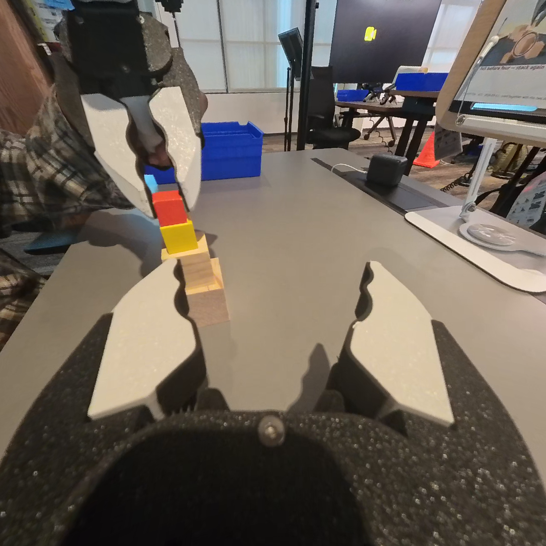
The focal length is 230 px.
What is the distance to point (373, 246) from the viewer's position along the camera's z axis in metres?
0.364

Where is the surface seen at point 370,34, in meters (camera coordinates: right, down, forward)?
(1.433, -3.494, 3.361)

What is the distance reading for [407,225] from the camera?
1.361 feet

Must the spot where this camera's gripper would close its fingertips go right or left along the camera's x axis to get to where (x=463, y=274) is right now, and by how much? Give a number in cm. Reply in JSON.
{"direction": "right", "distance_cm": 25.9}

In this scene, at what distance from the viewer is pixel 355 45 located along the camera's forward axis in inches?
133.82

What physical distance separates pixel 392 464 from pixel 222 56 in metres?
5.600

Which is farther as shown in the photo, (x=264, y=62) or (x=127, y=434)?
(x=264, y=62)

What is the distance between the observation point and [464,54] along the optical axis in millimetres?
334

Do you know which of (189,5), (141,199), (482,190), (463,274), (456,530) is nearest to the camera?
(456,530)

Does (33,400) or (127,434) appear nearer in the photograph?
(127,434)

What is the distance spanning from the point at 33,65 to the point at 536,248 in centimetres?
110.9

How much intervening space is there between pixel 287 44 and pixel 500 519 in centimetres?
234.4

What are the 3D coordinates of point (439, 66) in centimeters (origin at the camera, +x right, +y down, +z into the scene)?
(351.6, -436.3, 483.8)

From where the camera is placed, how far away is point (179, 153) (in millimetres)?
172

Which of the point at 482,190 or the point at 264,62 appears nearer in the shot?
the point at 482,190

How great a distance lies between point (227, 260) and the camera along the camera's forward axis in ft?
1.094

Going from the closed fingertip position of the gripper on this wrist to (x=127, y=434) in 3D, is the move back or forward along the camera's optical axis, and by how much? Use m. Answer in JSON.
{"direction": "back", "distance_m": 0.092}

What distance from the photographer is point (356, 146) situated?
13.685 feet

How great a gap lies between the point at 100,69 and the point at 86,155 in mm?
137

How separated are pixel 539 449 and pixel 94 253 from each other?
0.517 metres

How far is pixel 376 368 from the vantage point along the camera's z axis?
2.61 inches

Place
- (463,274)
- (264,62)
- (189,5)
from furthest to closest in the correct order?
(264,62) → (189,5) → (463,274)

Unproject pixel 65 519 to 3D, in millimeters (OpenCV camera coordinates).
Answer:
(-34, 41, 38)

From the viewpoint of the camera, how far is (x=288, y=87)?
8.479 ft

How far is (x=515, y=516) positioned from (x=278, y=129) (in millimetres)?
5680

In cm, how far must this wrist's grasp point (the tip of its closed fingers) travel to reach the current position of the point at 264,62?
564.3

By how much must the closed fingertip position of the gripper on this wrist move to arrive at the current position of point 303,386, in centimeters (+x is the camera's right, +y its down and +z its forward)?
(2.7, 10.7, 5.4)
